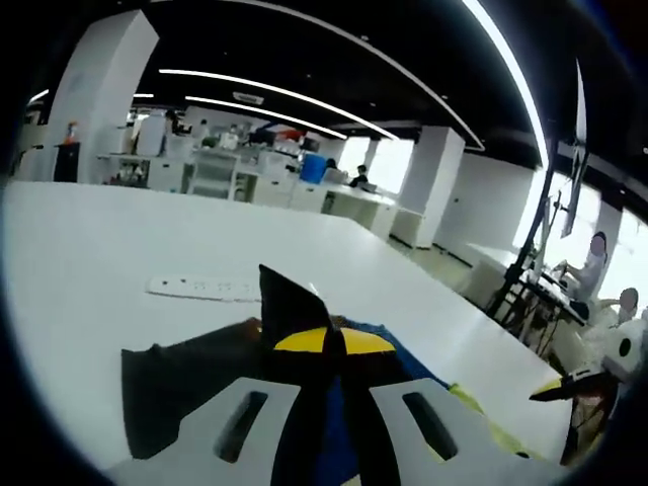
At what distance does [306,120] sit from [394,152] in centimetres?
291.3

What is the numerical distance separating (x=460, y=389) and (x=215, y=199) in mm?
897

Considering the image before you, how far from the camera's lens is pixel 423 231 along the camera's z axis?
4273 millimetres

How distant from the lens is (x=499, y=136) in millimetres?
2952

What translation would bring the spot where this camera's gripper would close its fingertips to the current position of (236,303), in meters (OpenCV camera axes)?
(-0.143, 0.047, 0.164)

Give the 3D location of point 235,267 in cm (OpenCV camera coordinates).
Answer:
(-18.6, 5.6, 37.4)

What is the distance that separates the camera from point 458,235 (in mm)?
4486

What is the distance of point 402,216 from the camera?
4.303 metres

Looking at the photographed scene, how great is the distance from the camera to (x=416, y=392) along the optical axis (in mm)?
51

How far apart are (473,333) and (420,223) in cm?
393.9

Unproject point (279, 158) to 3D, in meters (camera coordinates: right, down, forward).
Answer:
(-0.565, -0.833, 2.104)

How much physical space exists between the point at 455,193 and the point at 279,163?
435.2cm

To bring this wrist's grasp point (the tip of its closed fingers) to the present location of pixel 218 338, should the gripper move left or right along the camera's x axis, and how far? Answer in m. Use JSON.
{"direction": "left", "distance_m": 0.137}

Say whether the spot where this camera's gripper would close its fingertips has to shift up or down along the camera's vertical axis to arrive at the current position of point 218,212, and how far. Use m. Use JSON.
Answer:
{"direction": "up", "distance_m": 0.133}

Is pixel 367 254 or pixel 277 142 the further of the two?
pixel 277 142

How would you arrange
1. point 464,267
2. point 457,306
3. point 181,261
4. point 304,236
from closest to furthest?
point 181,261, point 457,306, point 304,236, point 464,267

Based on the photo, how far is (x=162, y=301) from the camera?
0.730ft

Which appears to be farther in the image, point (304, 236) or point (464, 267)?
point (464, 267)

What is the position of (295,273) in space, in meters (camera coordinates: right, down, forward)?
(-0.078, 0.072, 0.425)

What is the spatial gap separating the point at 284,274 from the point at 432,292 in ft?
1.285

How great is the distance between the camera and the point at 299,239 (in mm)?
614

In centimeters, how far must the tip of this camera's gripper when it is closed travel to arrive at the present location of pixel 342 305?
25.7

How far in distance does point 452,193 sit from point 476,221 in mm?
972

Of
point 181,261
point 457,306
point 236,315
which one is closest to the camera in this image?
point 236,315

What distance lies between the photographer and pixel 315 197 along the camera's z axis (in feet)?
7.907

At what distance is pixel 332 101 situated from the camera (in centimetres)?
459.7
